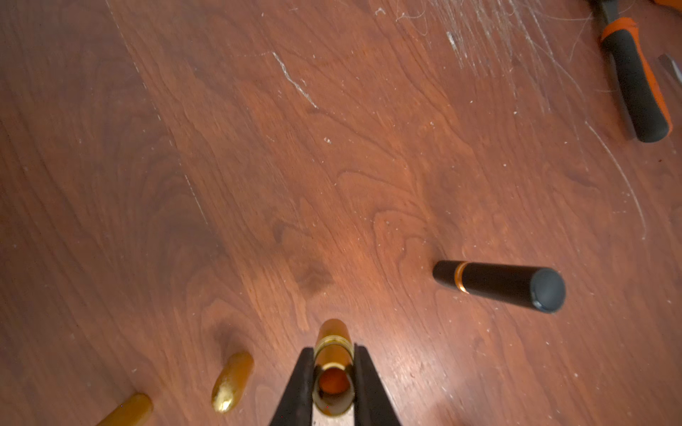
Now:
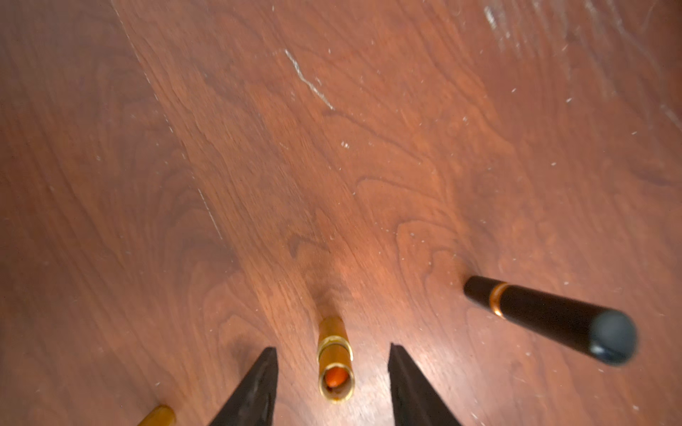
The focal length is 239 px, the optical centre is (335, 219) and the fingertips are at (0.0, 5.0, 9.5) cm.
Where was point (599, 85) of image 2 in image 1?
[538, 102]
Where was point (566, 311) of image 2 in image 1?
[511, 275]
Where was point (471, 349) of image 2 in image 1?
[440, 327]
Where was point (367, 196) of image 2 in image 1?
[347, 187]
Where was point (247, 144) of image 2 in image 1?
[235, 135]
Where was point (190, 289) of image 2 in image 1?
[173, 273]
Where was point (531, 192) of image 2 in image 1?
[487, 188]
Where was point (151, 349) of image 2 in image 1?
[128, 334]
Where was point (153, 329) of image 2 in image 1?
[132, 314]
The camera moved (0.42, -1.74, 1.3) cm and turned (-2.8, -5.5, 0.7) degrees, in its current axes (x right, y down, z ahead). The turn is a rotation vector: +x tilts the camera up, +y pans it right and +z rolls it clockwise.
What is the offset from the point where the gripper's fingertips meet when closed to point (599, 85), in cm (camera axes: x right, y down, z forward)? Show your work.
In image 1: (538, 102)
Lens distortion: small
Corrected for the turn = (538, 102) rotated by (2.8, 5.5, -0.7) degrees = (586, 72)
Shift in x = 586 - 599 = -13 px
Pixels from centre = 586 - 335 = 251 px
Depth = (focal length * move right - pixels from centre * move ahead) / shift = (239 * 0.42 - 251 * 1.3) / (-13) = (100.38 - 326.3) / (-13) = -225.92 / (-13) = 17.4 cm
Right of the camera ~ 19.2 cm
Down from the camera ~ -9.2 cm
From the fingertips = (right, down, depth) - fingertips = (19.2, -9.2, 17.4) - (0.0, 5.0, 9.5) = (19.2, -14.2, 7.9) cm
Between the fingers? no
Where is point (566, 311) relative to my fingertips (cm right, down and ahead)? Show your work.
In image 1: (511, 275)
Lens distortion: small
Corrected for the turn = (511, 275) rotated by (2.8, 5.5, -0.7) degrees = (548, 264)
Shift in y = 264 - 311 = -47 px
Pixels from centre = 264 - 219 = 45 px
Depth = (focal length * move down - pixels from centre * move ahead) / shift = (239 * (-1.74) - 45 * 1.3) / (-47) = (-415.86 - 58.5) / (-47) = -474.36 / (-47) = 10.1 cm
Right of the camera ~ 9.8 cm
Down from the camera ~ 3.6 cm
From the fingertips = (right, down, depth) - fingertips = (9.8, 3.6, 10.1) - (0.0, 5.0, 9.5) = (9.8, -1.4, 0.6) cm
Between the fingers? no
